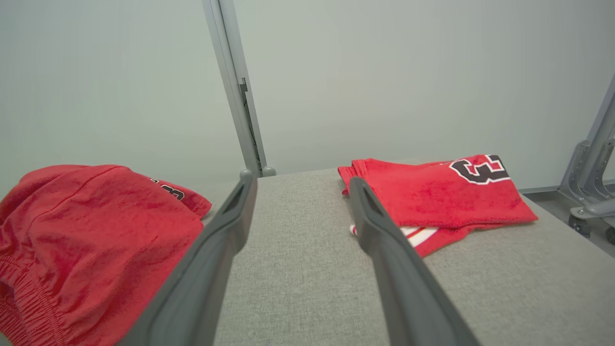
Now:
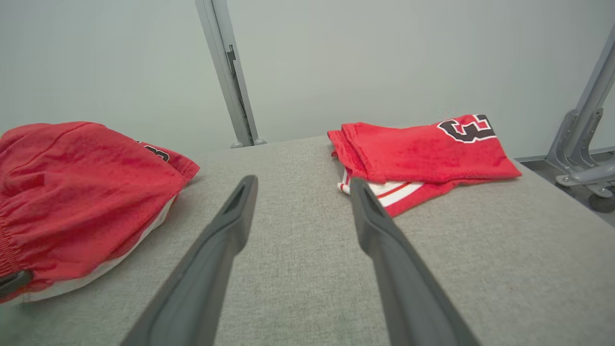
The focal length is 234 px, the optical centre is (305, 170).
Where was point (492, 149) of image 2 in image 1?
[506, 192]
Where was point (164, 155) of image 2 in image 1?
[179, 194]
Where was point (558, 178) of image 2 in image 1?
[573, 210]
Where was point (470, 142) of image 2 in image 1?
[484, 183]
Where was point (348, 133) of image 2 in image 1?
[359, 170]
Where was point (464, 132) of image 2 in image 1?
[477, 173]
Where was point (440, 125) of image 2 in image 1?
[452, 165]
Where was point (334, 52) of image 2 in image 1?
[343, 85]
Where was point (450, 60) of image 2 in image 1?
[457, 92]
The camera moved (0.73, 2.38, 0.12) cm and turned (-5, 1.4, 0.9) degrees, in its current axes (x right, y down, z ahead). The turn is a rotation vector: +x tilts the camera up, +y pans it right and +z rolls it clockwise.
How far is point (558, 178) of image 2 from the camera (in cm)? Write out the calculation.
Match in image 1: (573, 210)
Lens distortion: too large to triangulate
Depth: about 63.9 cm
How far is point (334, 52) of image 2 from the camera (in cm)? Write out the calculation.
Match in image 1: (343, 85)
Lens distortion: small
Without the rotation = (343, 85) rotated by (5, -1.4, -0.9) degrees = (337, 61)
Parallax in y = 61 - 52 = 9 px, too small to triangulate
Depth: about 58.2 cm
